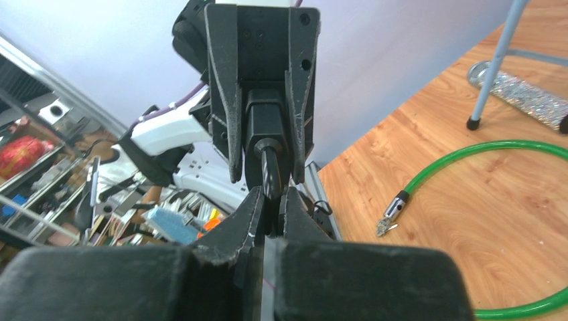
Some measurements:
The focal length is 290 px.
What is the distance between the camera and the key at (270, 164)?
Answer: approximately 14.0 centimeters
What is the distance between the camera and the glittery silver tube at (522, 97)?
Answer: approximately 44.7 centimeters
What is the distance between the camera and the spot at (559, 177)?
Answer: approximately 37.1 centimeters
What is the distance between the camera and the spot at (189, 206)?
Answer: approximately 131.5 centimeters
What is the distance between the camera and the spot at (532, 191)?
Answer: approximately 38.2 centimeters
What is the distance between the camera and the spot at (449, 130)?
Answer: approximately 56.1 centimeters
